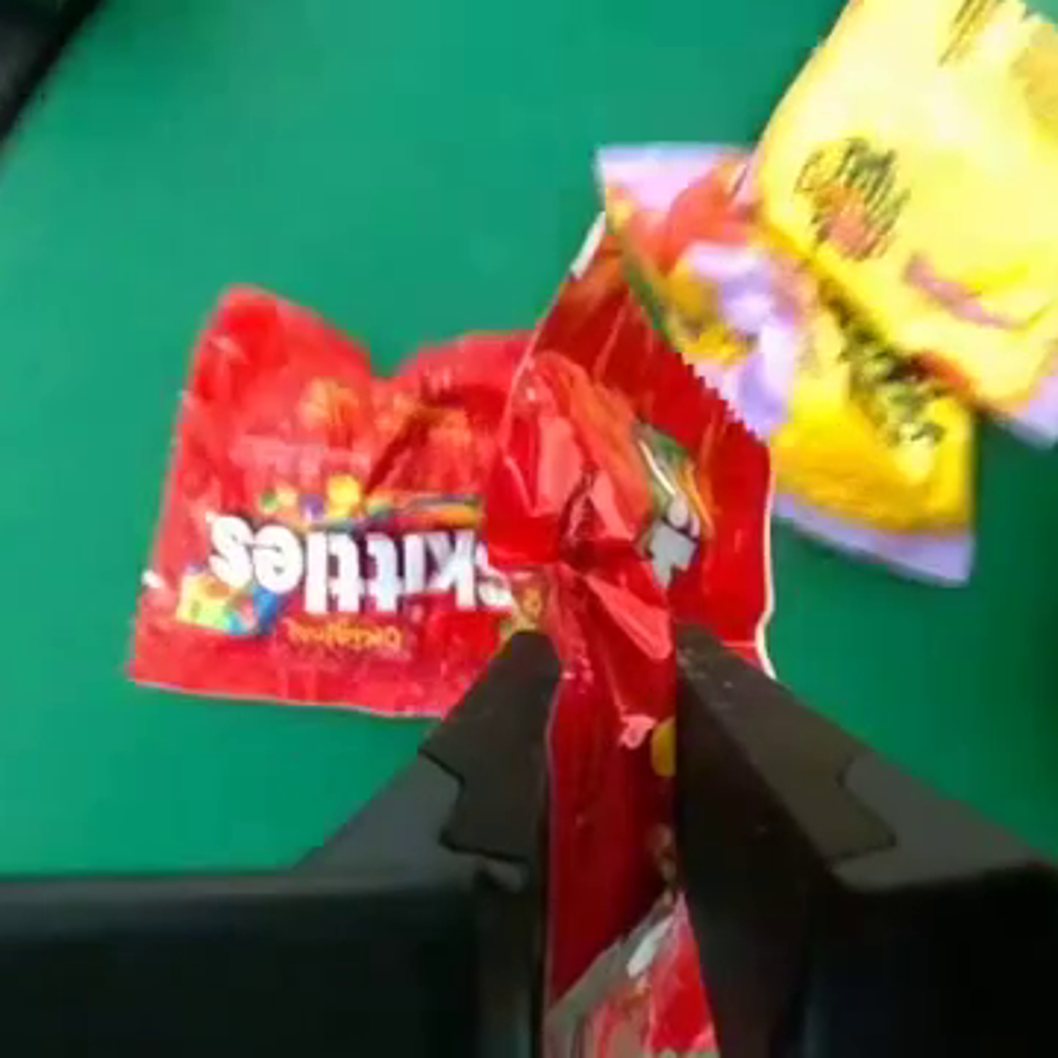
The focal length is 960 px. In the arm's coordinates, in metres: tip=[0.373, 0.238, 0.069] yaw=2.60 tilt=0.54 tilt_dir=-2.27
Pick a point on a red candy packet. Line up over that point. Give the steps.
Red candy packet: pixel (621, 530)
Going straight down, the gripper lands at: (602, 685)
Error right in the picture ≈ -0.001 m
Error up in the picture ≈ 0.016 m
Picture right, in the arm's axes = (cos(yaw), sin(yaw)) = (cos(2.60), sin(2.60)) = (-0.857, 0.516)
Picture up, in the arm's axes = (-sin(yaw), cos(yaw)) = (-0.516, -0.857)
Move = error right × picture right + error up × picture up = -0.001 × (-0.857, 0.516) + 0.016 × (-0.516, -0.857) = (-0.007, -0.014) m
Goal = tip + move = (0.373, 0.238) + (-0.007, -0.014) = (0.366, 0.224) m
Length of the move = √((-0.007)² + (-0.014)²) = 0.016 m
Lined up already (within 0.02 m)? 0.016 < 0.02, so yes
